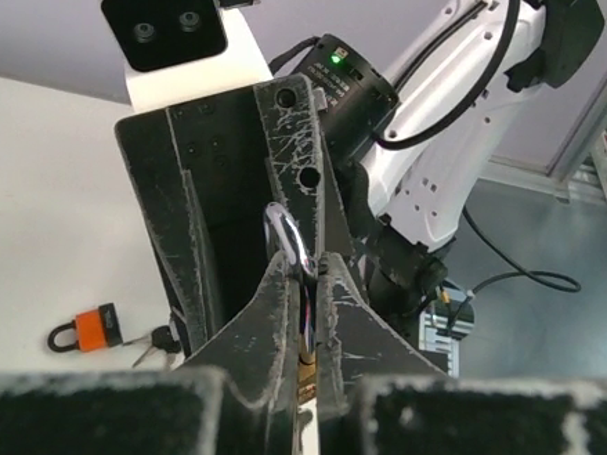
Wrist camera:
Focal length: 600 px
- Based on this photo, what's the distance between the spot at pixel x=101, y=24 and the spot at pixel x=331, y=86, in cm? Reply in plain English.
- Somewhere around 67.1 cm.
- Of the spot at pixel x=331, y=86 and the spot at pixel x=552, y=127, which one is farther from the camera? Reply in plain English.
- the spot at pixel x=552, y=127
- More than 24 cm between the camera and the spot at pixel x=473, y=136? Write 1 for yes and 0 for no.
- 1
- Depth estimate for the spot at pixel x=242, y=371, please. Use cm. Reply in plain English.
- 7.9 cm.
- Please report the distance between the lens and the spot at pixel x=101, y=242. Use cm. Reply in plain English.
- Close to 72.8 cm.
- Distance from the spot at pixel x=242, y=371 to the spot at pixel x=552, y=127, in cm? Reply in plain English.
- Estimated: 88.6 cm.
